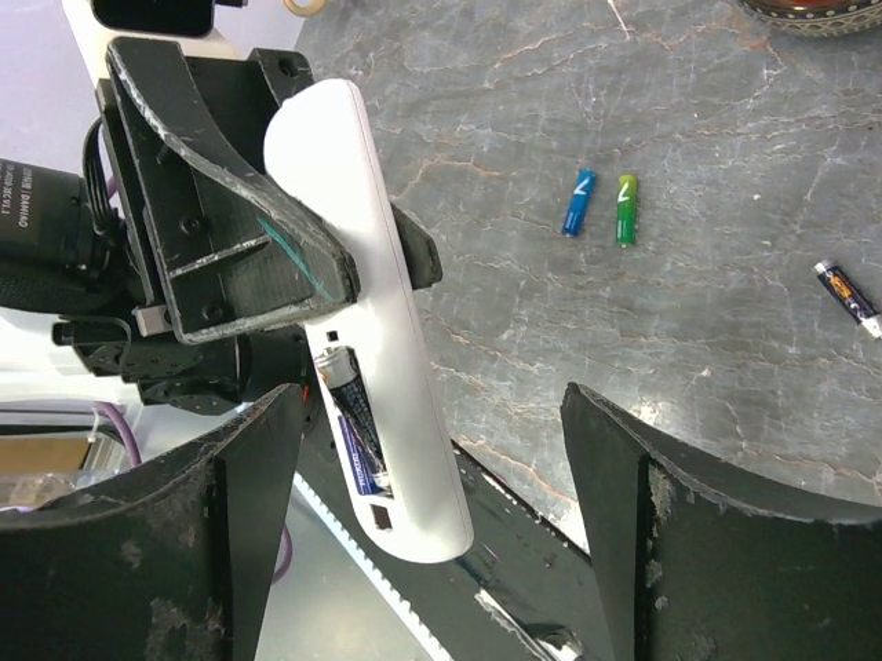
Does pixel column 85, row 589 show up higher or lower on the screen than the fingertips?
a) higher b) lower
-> b
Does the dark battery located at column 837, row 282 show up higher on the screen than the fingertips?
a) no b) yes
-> b
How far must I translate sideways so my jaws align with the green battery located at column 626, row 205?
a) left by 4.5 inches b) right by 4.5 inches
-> b
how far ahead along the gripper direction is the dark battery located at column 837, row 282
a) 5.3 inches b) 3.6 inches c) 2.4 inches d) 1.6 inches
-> b
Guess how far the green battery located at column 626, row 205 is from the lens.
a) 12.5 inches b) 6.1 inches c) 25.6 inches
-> a
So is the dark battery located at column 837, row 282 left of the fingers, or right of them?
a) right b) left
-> a
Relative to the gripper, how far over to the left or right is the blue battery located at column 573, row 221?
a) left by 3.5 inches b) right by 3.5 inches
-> b
